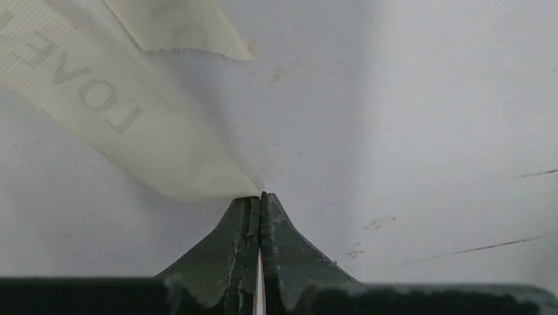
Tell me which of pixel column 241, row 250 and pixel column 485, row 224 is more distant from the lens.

pixel column 485, row 224

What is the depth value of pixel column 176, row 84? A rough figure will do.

~127 mm

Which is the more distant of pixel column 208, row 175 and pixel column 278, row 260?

pixel column 208, row 175

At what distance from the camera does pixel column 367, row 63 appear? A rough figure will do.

~131 mm

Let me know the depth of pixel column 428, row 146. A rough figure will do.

~154 mm

